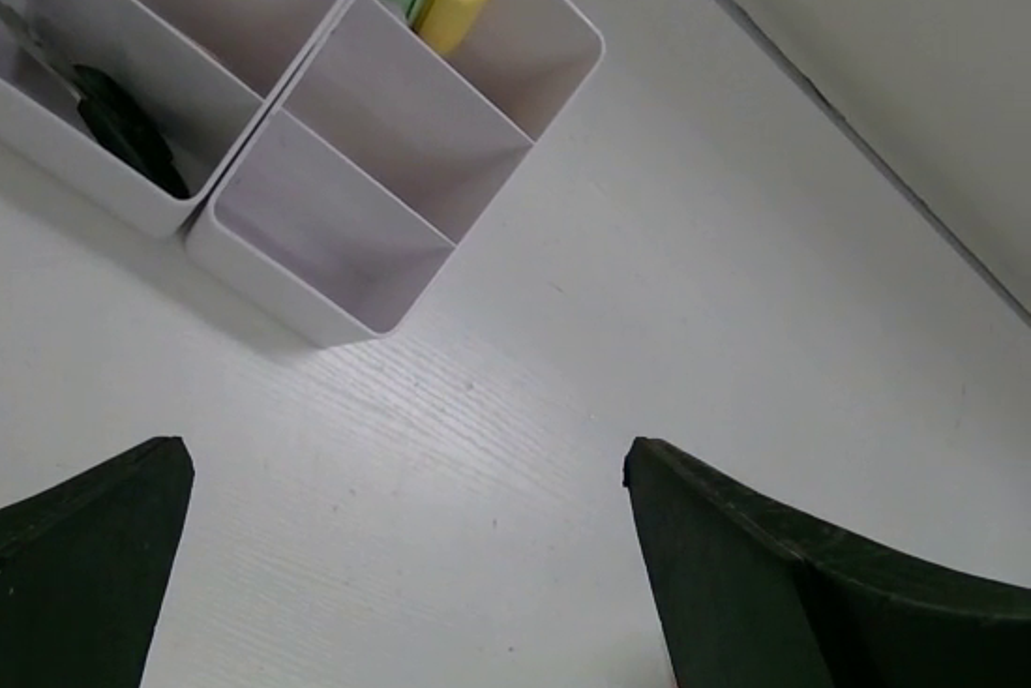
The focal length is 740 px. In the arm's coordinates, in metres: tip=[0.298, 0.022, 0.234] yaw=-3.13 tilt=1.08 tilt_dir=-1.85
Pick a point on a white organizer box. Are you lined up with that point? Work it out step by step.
White organizer box: pixel (328, 269)
Where the gripper would land if it went straight down: (204, 457)
Gap right in the picture ~ 0.058 m
Gap up in the picture ~ 0.096 m
Picture right, in the arm's axes = (cos(yaw), sin(yaw)) = (cos(-3.13), sin(-3.13)) = (-1.000, -0.012)
Picture up, in the arm's axes = (-sin(yaw), cos(yaw)) = (0.012, -1.000)
Move = gap right * picture right + gap up * picture up = 0.058 * (-1.000, -0.012) + 0.096 * (0.012, -1.000) = (-0.057, -0.097) m
Target = tip + move = (0.298, 0.022) + (-0.057, -0.097) = (0.241, -0.075) m
Length of the move = sqrt((-0.057)**2 + (-0.097)**2) = 0.113 m
Lined up (within 0.02 m)? 0.113 >= 0.02, so no
